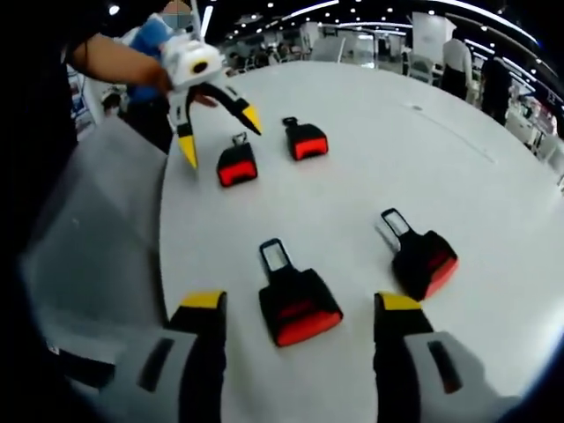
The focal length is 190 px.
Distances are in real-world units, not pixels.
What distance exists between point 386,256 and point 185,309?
16.2 centimetres

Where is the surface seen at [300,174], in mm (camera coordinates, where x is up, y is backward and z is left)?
(50, -236, -13)

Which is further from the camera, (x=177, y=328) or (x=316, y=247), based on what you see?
(x=316, y=247)

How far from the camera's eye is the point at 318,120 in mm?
334

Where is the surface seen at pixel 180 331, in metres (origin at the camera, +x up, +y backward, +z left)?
(-0.053, -0.061, 0.050)

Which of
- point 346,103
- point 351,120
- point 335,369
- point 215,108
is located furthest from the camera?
point 215,108

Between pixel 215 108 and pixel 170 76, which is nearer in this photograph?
pixel 170 76

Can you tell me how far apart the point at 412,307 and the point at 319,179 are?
0.18 m

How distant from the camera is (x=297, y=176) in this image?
23.4 centimetres

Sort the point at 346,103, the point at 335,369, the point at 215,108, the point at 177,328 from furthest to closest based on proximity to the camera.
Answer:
1. the point at 215,108
2. the point at 346,103
3. the point at 335,369
4. the point at 177,328

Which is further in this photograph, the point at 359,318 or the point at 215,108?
the point at 215,108

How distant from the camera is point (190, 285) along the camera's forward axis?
0.16m

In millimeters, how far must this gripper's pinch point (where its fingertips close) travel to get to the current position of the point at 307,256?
48

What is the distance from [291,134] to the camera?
25.2cm

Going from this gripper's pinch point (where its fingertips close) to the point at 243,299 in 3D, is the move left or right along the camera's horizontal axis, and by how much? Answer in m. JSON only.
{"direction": "left", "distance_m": 0.045}

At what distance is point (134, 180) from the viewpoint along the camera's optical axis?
238 mm

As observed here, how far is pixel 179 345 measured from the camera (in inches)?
2.01

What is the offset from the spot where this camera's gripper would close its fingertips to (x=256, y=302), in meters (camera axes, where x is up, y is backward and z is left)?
(-0.014, -0.020, 0.032)

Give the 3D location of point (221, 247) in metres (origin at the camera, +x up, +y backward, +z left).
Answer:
(-0.035, -0.185, 0.072)

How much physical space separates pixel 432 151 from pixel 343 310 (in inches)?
11.61

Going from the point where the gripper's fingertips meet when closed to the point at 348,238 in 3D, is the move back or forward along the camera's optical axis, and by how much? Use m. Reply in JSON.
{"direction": "forward", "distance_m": 0.045}

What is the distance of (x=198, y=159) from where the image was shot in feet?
1.03

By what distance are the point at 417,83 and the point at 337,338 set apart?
1.10 metres

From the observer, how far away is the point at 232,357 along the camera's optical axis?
116 mm

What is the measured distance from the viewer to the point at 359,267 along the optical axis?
0.15 meters

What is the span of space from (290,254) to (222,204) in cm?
11.2

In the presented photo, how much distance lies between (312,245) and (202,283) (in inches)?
4.57
